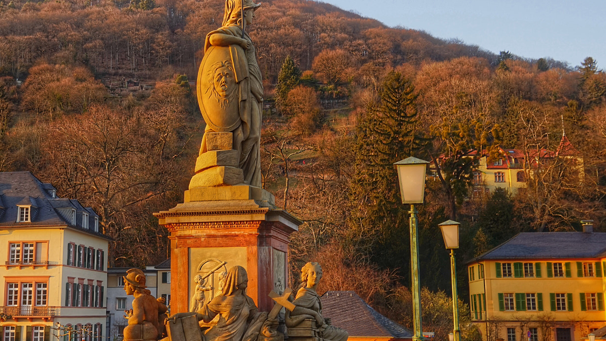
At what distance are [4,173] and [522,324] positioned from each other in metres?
35.6

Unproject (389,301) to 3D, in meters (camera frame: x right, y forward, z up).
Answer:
(5.34, 49.50, -8.23)

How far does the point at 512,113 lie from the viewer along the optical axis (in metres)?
68.5

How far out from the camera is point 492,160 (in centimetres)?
6177

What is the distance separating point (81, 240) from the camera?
47.3 m

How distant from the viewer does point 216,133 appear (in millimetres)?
10669

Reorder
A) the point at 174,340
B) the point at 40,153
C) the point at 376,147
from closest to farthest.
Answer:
the point at 174,340 → the point at 376,147 → the point at 40,153

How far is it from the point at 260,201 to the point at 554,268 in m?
46.7

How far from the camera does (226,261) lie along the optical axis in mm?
9774

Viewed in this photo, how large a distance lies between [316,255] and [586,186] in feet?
79.0

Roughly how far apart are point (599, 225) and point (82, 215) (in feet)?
123

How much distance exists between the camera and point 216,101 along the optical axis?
1065cm

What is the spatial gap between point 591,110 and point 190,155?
3598 cm

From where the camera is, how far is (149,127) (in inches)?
2497

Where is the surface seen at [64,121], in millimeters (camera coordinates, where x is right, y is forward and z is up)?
(-21009, 66315, 4348)

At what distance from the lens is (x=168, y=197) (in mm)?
58383

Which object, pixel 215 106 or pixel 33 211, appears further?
pixel 33 211

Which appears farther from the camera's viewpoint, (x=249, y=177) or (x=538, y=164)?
(x=538, y=164)

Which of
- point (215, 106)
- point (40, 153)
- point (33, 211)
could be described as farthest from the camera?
point (40, 153)

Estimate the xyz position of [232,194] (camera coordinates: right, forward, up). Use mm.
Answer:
(-928, 10151, -315)

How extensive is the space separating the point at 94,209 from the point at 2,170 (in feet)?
35.6

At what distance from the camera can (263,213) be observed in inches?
385

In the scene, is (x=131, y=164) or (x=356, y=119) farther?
(x=356, y=119)
